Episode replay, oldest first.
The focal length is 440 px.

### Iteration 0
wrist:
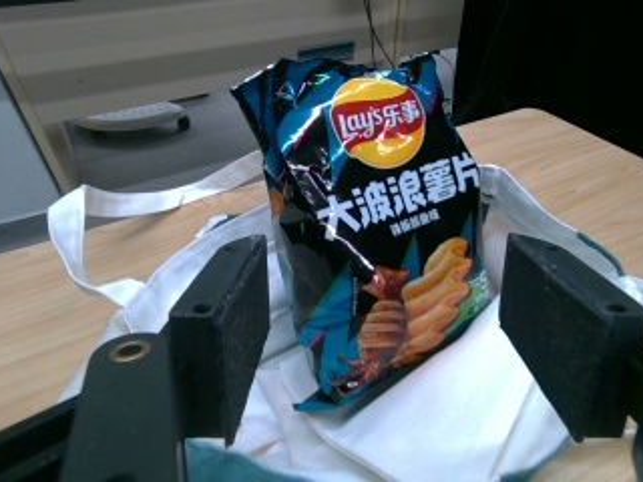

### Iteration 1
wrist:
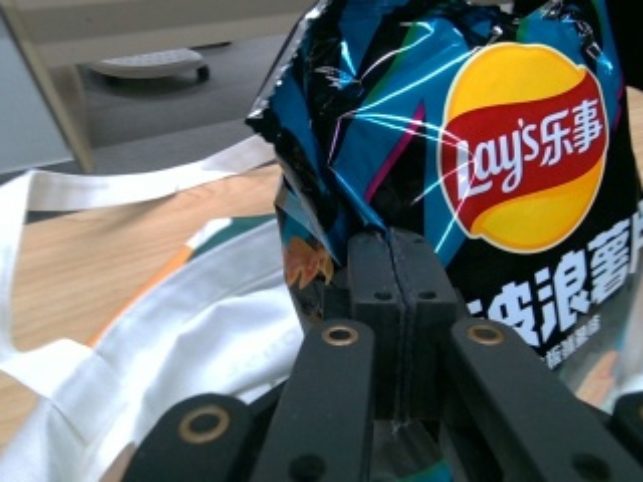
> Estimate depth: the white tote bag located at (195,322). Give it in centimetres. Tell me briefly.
Around 21.3 centimeters.
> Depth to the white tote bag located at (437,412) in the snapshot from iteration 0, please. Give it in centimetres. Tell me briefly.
Estimated at 23.0 centimeters.
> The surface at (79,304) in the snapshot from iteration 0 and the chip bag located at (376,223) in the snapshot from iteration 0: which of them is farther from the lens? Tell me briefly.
The surface at (79,304) in the snapshot from iteration 0, it's more distant.
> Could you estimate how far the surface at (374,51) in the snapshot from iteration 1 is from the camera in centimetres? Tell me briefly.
10.2 centimeters.
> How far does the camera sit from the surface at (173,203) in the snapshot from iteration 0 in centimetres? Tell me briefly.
It's about 45.0 centimeters away.
